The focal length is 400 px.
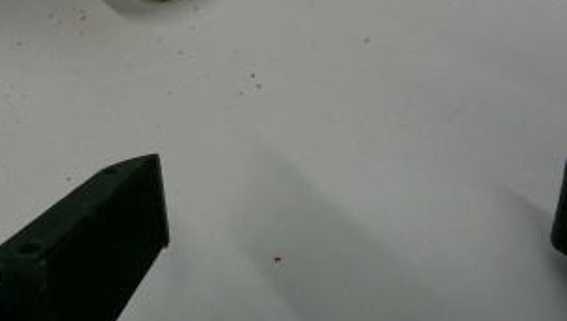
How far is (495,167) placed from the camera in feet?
0.355

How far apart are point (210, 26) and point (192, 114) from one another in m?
0.046

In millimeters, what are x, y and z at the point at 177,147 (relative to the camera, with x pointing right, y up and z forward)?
(-36, 5, 144)

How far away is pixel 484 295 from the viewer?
0.094m

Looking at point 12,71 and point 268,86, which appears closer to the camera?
point 268,86

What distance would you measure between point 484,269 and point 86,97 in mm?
158

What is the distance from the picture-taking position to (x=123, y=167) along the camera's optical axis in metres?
0.086

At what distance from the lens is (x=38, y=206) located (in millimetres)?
147

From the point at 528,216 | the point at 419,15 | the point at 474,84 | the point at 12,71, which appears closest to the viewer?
the point at 528,216

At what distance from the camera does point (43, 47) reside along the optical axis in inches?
7.76

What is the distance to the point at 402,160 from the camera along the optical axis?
117 mm

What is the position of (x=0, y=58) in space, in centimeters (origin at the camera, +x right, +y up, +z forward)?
(-13.4, 4.9, 20.1)

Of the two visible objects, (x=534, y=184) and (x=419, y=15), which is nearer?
(x=534, y=184)

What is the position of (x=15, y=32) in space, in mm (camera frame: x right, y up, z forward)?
(-133, 64, 210)

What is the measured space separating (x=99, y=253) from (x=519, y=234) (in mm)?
95

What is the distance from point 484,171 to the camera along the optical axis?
0.108 meters

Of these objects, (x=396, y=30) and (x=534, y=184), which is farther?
(x=396, y=30)

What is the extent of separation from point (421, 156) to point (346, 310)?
0.048 metres

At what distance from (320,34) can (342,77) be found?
2.4cm

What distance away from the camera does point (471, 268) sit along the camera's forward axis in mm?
98

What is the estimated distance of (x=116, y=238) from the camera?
76 millimetres

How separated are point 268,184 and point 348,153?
2.6cm

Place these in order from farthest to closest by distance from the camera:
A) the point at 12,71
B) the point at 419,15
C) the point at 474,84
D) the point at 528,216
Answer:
the point at 12,71 > the point at 419,15 > the point at 474,84 > the point at 528,216
